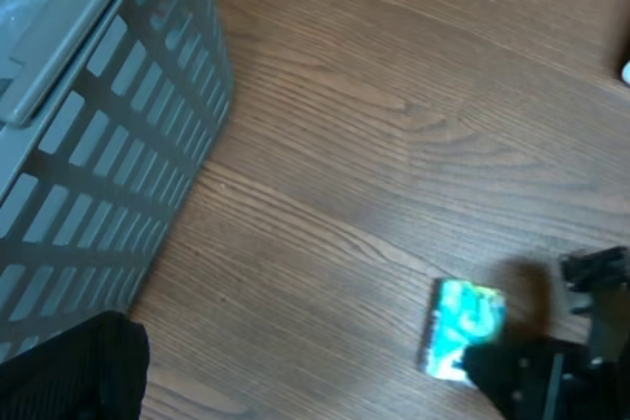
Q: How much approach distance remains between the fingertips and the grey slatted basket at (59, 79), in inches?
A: 3.4 inches
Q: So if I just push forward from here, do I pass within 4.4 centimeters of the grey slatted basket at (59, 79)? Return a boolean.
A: false
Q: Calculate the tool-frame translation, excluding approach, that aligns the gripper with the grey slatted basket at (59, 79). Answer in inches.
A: 4.1 inches left / 1.0 inches up
